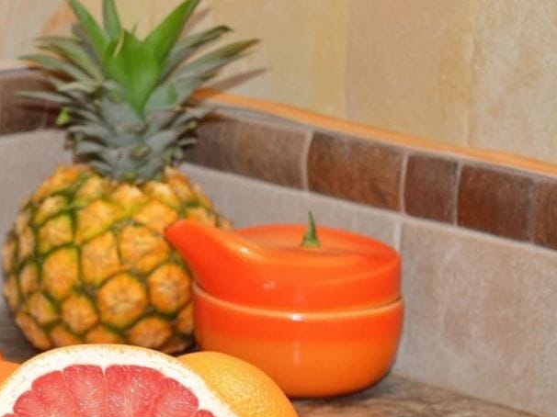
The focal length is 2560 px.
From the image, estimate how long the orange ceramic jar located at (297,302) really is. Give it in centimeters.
14.4 cm

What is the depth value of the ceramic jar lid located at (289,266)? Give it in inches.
56.3 in

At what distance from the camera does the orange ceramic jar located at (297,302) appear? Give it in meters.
1.435 m

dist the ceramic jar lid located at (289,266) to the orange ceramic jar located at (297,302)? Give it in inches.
0.8 in

